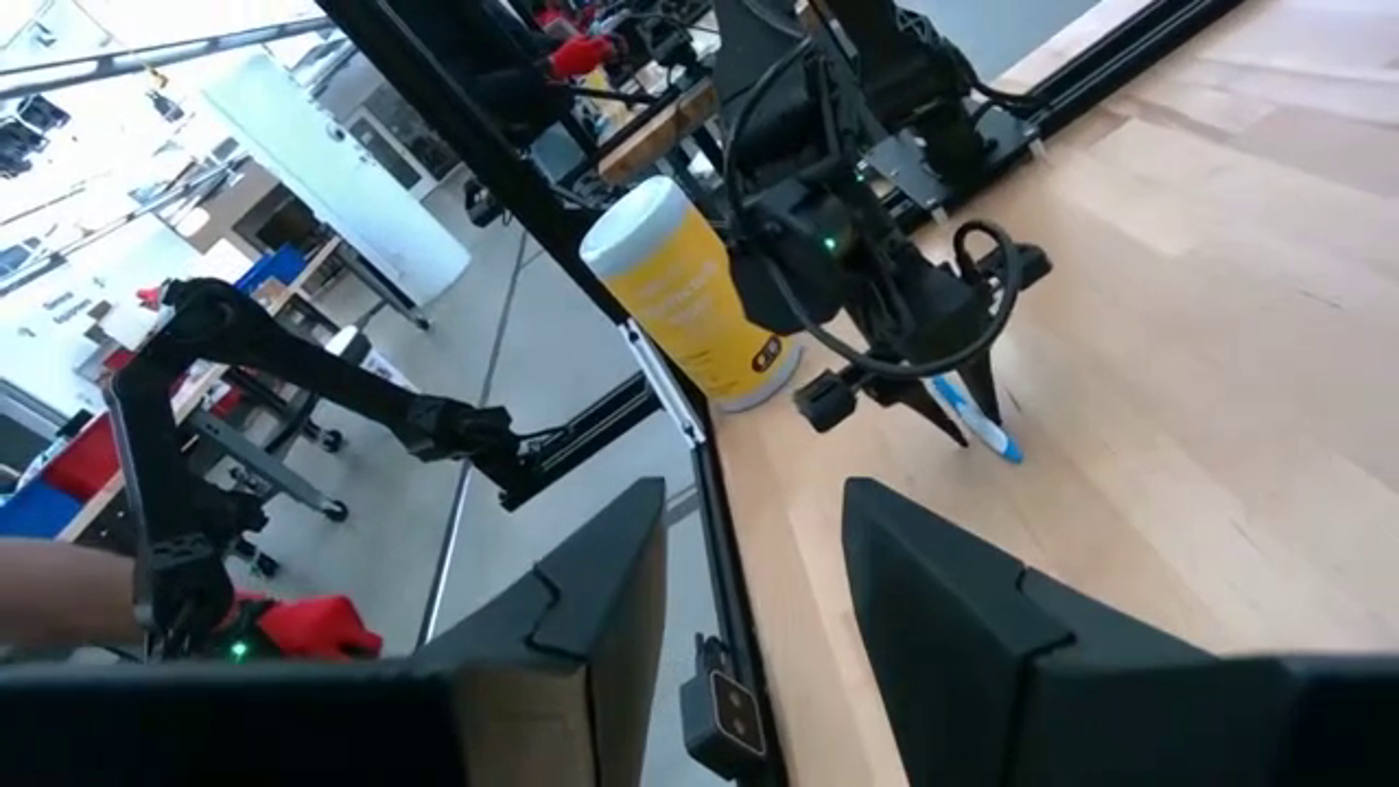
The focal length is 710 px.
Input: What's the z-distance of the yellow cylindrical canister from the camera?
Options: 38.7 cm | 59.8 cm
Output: 59.8 cm
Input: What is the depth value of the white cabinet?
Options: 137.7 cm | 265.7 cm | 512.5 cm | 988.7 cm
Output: 512.5 cm
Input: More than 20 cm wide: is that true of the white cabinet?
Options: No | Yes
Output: Yes
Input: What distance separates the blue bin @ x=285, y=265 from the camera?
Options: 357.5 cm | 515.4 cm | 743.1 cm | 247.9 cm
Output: 515.4 cm
